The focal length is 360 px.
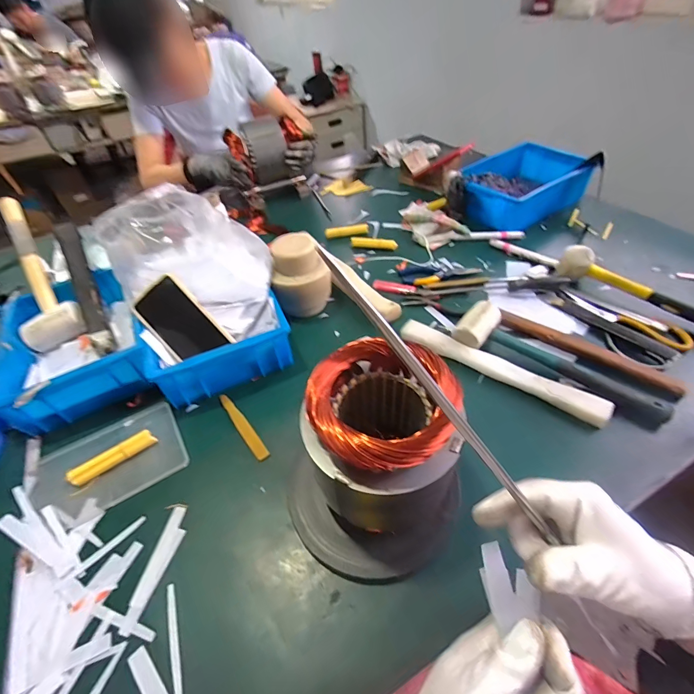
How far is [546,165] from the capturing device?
0.948m

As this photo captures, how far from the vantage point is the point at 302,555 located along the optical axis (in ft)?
1.267

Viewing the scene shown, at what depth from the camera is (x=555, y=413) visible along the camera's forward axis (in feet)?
1.617

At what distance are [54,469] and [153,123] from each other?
1018mm

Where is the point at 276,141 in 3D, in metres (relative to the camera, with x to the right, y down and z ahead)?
(-0.180, -0.528, 0.929)

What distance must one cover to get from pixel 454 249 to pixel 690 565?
656mm

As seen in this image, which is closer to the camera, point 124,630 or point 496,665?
point 496,665

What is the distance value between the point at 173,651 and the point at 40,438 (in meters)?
0.359

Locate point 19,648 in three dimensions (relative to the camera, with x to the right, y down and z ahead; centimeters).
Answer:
(-31.3, 28.9, 34.8)

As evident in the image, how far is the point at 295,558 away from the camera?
38.5 cm

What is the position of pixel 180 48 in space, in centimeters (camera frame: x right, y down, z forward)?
(-46.4, -83.3, 101.5)

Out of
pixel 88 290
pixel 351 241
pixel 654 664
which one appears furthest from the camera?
pixel 351 241

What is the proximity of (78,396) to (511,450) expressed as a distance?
24.31 inches

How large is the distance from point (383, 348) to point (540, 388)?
275 millimetres

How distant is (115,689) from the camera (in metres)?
0.326

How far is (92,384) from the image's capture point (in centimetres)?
50.4

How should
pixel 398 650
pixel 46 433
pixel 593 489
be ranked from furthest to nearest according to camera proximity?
pixel 46 433, pixel 398 650, pixel 593 489

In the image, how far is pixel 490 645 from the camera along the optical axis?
0.747 ft

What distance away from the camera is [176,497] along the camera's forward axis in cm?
44.3

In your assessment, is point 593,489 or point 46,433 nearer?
point 593,489

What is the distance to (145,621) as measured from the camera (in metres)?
0.357

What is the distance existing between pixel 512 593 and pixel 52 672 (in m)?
0.415
